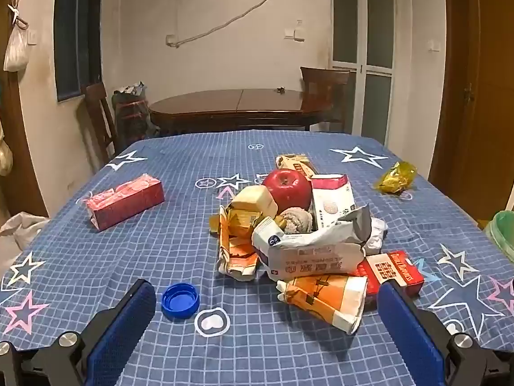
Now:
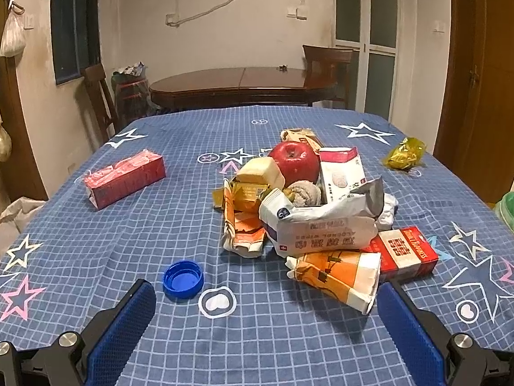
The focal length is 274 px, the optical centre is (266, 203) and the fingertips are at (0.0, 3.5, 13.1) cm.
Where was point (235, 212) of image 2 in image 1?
[230, 237]
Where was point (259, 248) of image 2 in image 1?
[252, 272]
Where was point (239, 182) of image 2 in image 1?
[234, 208]
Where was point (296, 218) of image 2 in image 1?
[286, 245]
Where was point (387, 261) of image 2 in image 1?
[373, 284]
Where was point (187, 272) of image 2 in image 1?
[184, 293]
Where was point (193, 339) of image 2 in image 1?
[188, 356]
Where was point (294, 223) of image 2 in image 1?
[284, 249]
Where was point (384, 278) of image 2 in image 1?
[370, 300]
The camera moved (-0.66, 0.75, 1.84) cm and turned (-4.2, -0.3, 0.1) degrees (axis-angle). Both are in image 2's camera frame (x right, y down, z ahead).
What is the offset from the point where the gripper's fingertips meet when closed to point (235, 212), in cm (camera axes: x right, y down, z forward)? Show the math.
Match in image 1: (230, 237)
Lens distortion: small
Corrected for the turn = (230, 237) rotated by (4.2, 0.3, -0.1) degrees = (232, 217)
Parallax in y = 217 - 212 = 5 px, too small to triangulate
Estimated depth ≈ 31.8 cm
Right of the camera = (x - centre x) * depth / focal length = (235 - 266) * 31.8 / 274 = -3.6 cm
Down from the camera = (y - centre y) * depth / focal length = (212 - 203) * 31.8 / 274 = 1.0 cm
From the fingertips = (right, down, depth) - fingertips = (-3.6, 1.0, 31.8) - (0.0, 3.5, 13.1) = (-3.6, -2.5, 18.7) cm
Would the fingertips close on that exact spot? no
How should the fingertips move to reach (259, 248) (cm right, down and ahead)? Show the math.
Match in image 1: (252, 272)
Lens distortion: small
Corrected for the turn = (252, 272) rotated by (4.2, 0.3, -0.1) degrees = (254, 251)
Parallax in x = 254 - 259 = -5 px, too small to triangulate
Estimated depth ≈ 28.5 cm
Right of the camera = (x - centre x) * depth / focal length = (259 - 266) * 28.5 / 274 = -0.7 cm
Down from the camera = (y - centre y) * depth / focal length = (248 - 203) * 28.5 / 274 = 4.7 cm
From the fingertips = (right, down, depth) - fingertips = (-0.7, 4.7, 28.5) - (0.0, 3.5, 13.1) = (-0.7, 1.2, 15.4) cm
Would the fingertips close on that exact spot? no
